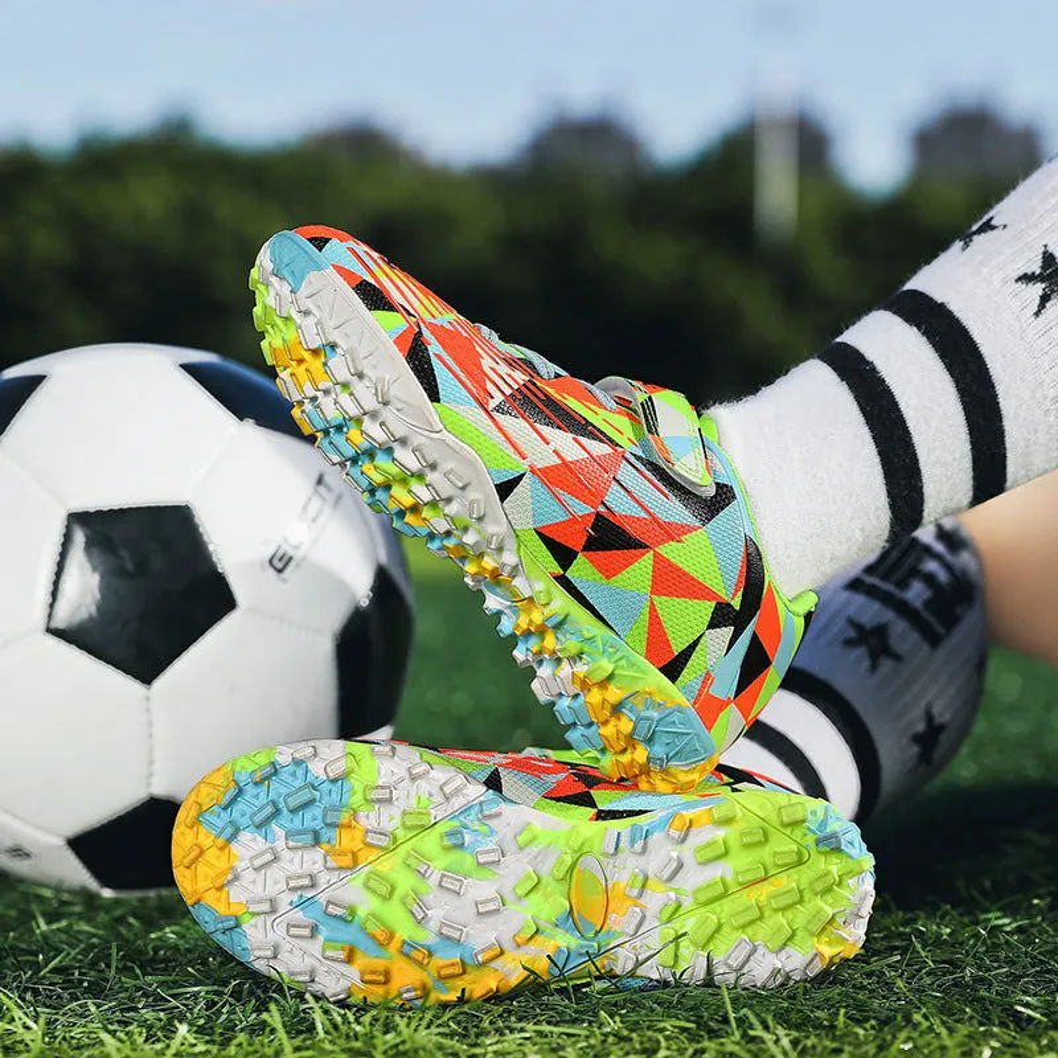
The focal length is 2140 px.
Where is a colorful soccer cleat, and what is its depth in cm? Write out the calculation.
Location: (512, 873)
Edge pixels: (173, 857), (872, 894)
Span in the image = √((872 − 173)² + (894 − 857)²) = 700 px
Physical span ≈ 23.9 cm
Depth = focal length × physical span ÷ span in the image = 2140 × 23.9 ÷ 700 = 73.1 cm
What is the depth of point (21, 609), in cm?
86.3
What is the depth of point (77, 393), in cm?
90.3
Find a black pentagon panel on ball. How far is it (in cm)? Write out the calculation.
Location: (136, 587)
Edge pixels: (52, 587), (229, 586)
Span in the image = √((229 − 52)² + (587 − 586)²) = 177 px
Physical span ≈ 7.2 cm
Depth = focal length × physical span ÷ span in the image = 2140 × 7.2 ÷ 177 = 87.1 cm
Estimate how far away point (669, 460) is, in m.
0.767
